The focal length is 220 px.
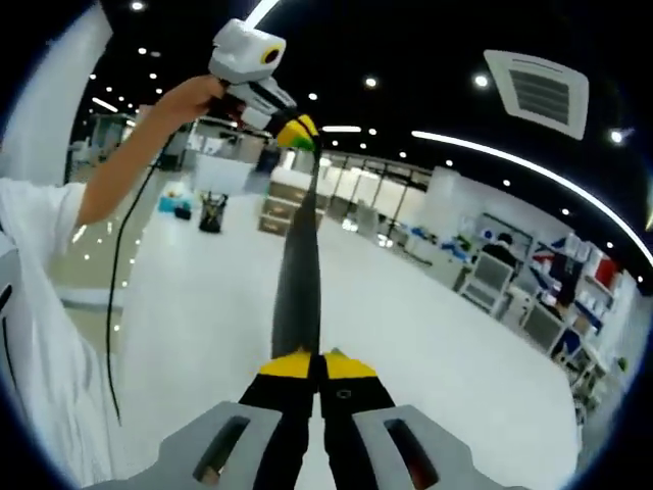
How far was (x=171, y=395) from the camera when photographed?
0.544ft

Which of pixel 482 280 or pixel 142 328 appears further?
pixel 482 280

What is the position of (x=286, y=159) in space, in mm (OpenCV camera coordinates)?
(-1153, -3039, 6536)

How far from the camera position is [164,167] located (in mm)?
5128

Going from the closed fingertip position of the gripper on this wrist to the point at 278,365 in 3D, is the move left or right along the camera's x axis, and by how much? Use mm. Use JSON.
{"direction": "left", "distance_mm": 31}

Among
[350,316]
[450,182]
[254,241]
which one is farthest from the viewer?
[450,182]

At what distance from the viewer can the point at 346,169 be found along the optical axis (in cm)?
617.2

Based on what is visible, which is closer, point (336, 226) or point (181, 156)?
point (336, 226)

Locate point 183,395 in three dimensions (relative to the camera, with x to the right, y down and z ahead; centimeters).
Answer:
(-16.3, 16.8, 17.4)

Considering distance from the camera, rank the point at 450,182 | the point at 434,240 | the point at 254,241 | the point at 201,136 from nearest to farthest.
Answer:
the point at 254,241 → the point at 434,240 → the point at 450,182 → the point at 201,136

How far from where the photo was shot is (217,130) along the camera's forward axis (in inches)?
209.51

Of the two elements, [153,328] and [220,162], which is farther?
[220,162]

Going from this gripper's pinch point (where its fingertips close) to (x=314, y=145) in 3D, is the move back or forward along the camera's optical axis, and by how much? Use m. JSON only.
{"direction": "forward", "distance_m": 0.107}

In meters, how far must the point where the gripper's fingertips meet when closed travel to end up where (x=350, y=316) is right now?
0.356

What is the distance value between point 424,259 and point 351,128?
12.125ft

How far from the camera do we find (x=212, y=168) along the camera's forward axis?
3.794ft

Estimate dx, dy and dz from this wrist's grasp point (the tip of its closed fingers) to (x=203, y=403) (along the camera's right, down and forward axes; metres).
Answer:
(-0.149, 0.121, 0.051)

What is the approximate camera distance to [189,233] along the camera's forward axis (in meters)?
0.584

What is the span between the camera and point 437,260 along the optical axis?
255.0 centimetres

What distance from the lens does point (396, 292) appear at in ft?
2.249

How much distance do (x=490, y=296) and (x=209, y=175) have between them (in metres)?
2.703

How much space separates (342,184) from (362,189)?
66.2 cm

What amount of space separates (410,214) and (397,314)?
17.712ft

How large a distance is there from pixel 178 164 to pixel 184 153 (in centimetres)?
40.7

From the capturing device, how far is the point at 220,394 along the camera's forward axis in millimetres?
202

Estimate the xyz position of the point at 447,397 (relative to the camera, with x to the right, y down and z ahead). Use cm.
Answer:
(23.3, 26.8, 28.3)

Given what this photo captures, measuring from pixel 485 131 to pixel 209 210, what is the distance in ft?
12.455
